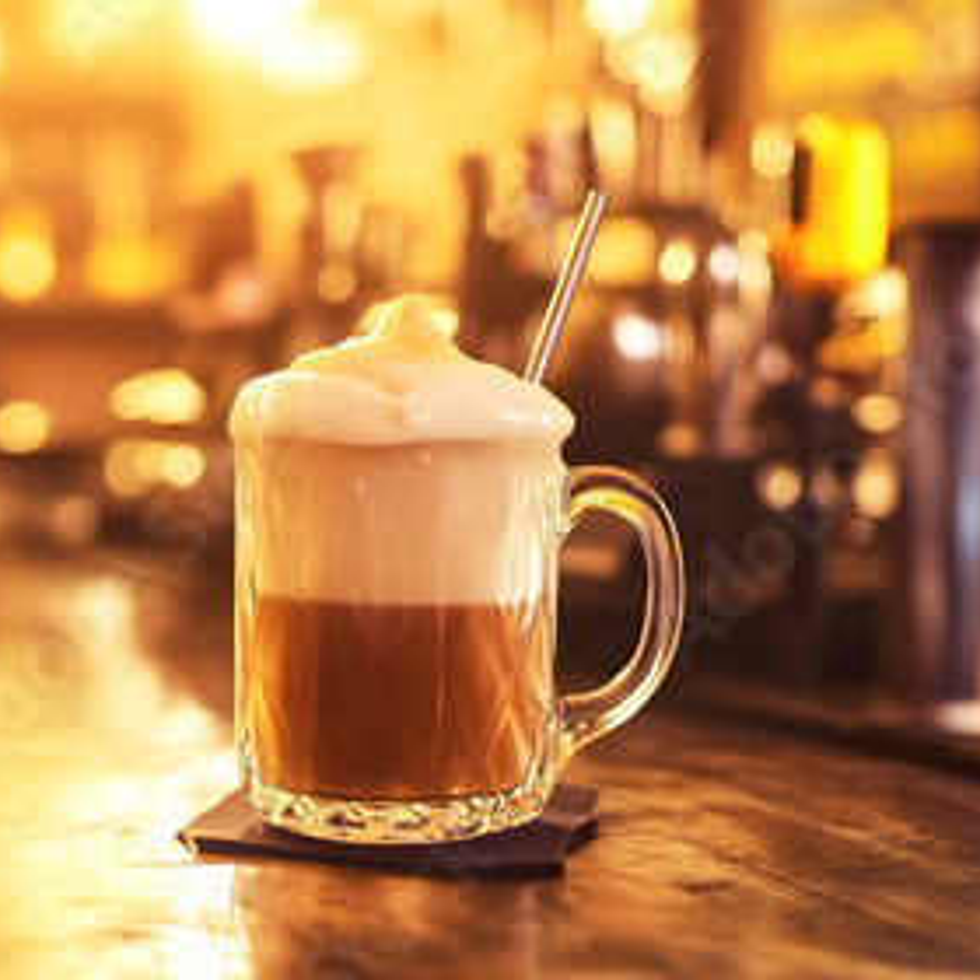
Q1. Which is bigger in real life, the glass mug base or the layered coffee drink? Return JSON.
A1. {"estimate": "layered coffee drink"}

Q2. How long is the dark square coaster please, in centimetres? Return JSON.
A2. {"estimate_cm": 10.4}

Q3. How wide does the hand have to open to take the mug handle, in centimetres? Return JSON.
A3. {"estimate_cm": 3.5}

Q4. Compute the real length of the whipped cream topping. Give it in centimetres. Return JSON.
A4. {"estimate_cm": 8.2}

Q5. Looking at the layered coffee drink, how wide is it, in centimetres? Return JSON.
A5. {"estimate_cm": 7.8}

